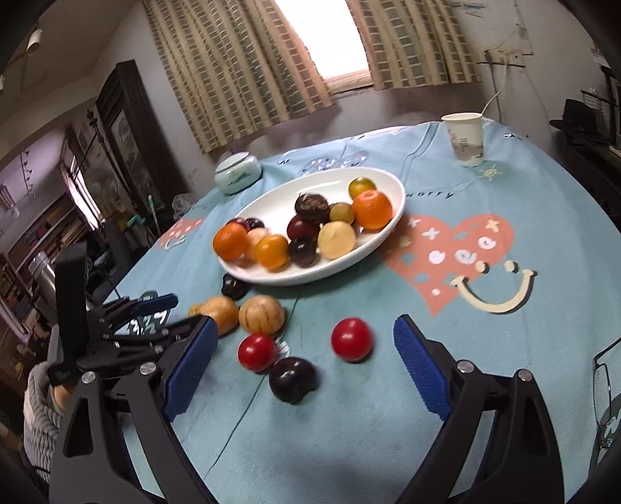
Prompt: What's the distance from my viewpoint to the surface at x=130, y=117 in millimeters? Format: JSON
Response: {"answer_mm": 1118}

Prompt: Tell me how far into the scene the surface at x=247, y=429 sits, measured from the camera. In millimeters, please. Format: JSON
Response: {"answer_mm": 141}

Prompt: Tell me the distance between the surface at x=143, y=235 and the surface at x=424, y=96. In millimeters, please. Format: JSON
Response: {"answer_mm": 2611}

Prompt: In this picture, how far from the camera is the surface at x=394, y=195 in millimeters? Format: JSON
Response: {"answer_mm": 281}

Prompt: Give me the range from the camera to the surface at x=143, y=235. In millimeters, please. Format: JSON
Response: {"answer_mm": 2058}

